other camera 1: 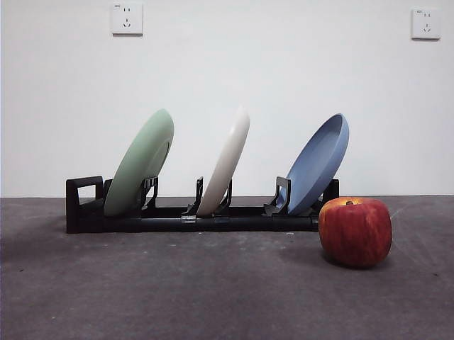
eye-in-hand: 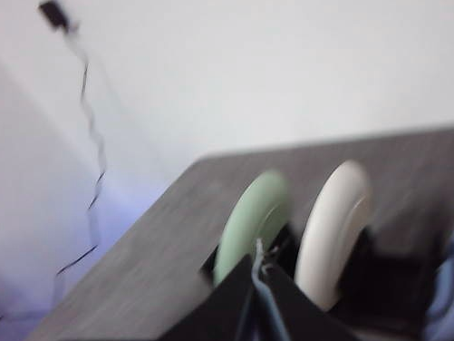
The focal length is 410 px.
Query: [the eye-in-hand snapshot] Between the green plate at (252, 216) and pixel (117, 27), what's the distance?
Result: roughly 30.1 inches
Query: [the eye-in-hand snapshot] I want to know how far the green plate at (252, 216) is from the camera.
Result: roughly 20.6 inches
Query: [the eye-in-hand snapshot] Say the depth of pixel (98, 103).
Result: roughly 53.6 inches
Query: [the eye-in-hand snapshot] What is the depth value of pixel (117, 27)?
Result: roughly 42.6 inches
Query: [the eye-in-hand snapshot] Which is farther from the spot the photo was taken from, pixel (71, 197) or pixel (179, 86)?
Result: pixel (71, 197)
